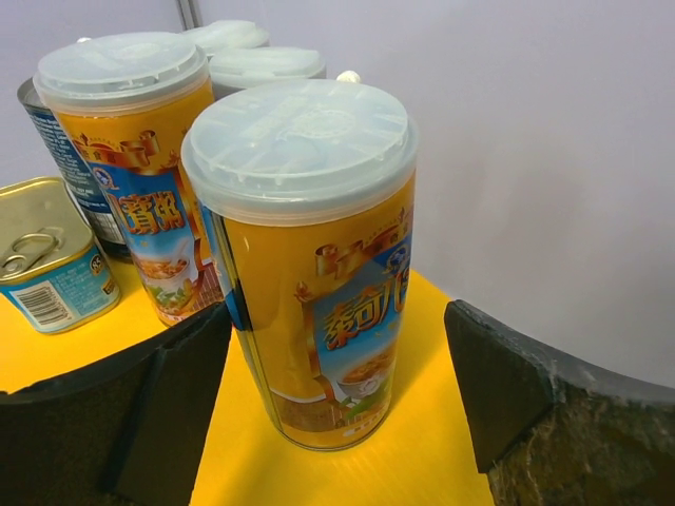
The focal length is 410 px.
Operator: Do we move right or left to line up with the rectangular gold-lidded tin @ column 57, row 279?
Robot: Left, I think.
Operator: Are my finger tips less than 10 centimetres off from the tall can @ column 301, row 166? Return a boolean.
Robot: true
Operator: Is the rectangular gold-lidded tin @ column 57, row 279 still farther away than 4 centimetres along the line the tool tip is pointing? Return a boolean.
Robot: true
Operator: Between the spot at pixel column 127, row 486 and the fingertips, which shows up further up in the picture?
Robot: In the picture, the fingertips appear further up.
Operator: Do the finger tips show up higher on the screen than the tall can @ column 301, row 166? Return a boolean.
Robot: False.
